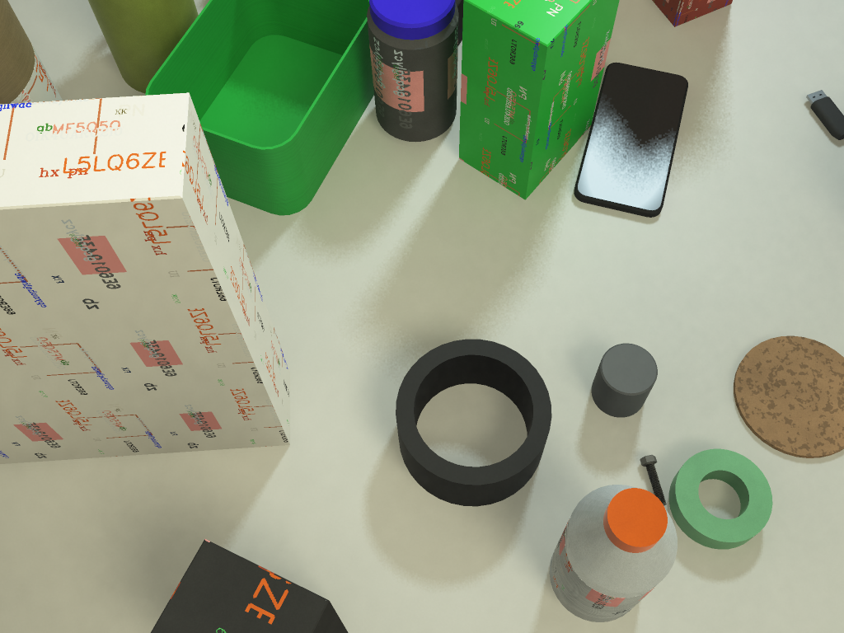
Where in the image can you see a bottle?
(612, 552)

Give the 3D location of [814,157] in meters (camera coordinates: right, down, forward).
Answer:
(0.310, -0.126, 0.730)

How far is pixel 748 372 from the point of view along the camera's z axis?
643 millimetres

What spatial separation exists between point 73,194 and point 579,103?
0.423 metres

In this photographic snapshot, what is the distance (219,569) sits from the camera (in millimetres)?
476

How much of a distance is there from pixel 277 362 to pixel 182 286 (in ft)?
0.566

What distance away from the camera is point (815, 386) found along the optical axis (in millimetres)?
637

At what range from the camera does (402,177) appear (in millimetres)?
728

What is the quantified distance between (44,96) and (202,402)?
22.9cm

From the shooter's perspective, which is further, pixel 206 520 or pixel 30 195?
pixel 206 520

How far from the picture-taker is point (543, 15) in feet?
1.898

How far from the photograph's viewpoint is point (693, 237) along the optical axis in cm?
69.8

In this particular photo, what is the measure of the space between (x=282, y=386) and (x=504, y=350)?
14.8cm

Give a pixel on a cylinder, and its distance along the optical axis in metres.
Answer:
(624, 380), 0.601 metres

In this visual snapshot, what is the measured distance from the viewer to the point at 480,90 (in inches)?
25.46

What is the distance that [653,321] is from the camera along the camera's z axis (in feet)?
2.187

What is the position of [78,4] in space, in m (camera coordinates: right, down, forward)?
(-0.304, -0.276, 0.819)

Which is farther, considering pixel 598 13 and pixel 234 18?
pixel 234 18

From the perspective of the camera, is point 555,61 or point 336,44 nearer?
point 555,61
